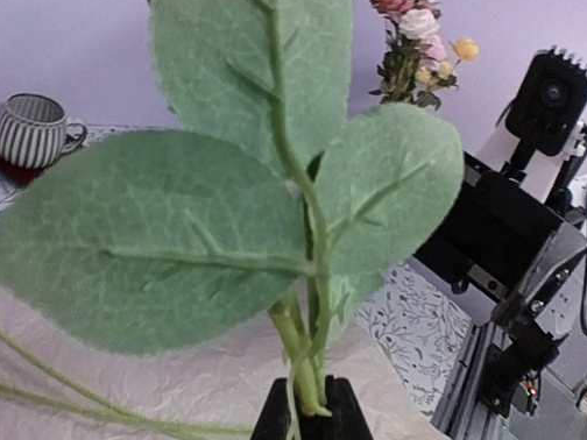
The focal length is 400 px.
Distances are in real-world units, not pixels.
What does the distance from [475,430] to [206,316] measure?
1.867ft

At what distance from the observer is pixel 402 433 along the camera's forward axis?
39.6 centimetres

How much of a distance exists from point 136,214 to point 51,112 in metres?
0.511

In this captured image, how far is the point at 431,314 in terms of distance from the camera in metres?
0.696

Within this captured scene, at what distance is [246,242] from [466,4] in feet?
2.948

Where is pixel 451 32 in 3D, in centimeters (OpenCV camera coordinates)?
(34.7, -41.1, 75.7)

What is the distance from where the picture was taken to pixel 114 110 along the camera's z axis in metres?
0.649

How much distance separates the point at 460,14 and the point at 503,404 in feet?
2.569

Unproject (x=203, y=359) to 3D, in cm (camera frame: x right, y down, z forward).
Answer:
(-9.1, 14.0, 37.7)

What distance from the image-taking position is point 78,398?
0.274 metres

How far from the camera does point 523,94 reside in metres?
0.181

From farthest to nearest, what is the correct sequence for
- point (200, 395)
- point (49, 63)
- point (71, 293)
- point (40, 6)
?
point (49, 63), point (40, 6), point (200, 395), point (71, 293)

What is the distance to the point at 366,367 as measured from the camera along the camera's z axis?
45.1 cm

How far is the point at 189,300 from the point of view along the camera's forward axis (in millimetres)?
67

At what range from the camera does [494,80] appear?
2.379 feet

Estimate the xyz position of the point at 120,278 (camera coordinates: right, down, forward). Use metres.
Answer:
(-0.029, 0.010, 0.062)

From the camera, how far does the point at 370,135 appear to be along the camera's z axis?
0.243 ft

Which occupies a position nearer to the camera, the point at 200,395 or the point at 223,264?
the point at 223,264

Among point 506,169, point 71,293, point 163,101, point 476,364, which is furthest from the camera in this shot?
point 163,101

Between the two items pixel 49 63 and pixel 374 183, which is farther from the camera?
pixel 49 63

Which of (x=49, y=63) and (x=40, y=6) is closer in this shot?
(x=40, y=6)

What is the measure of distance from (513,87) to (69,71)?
83.3cm

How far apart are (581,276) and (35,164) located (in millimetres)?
749
